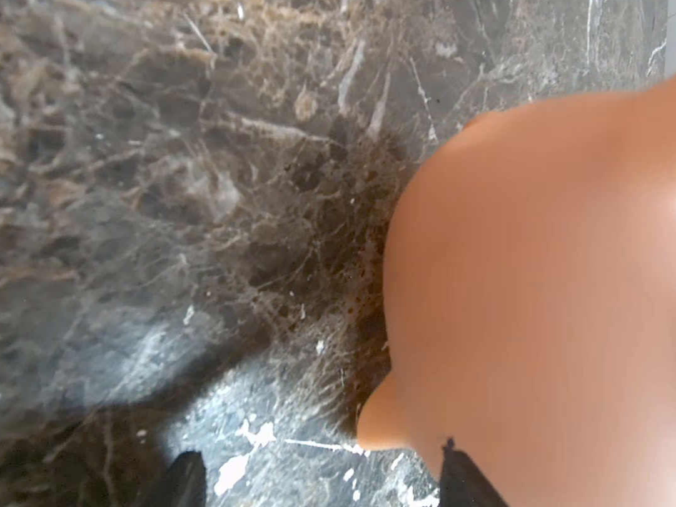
Depth of the surface at [317, 179] from the viewer? No need to be exact.
The range from the camera to the surface at [317, 179] is 125 mm.

quick check: the surface at [405, 365] or the surface at [92, 227] closer to cam?
Looking at the surface at [405, 365] and the surface at [92, 227], the camera sits closer to the surface at [92, 227].

Camera distance of the surface at [385, 397]? No need to be exact.
The surface at [385, 397] is at a depth of 143 mm.

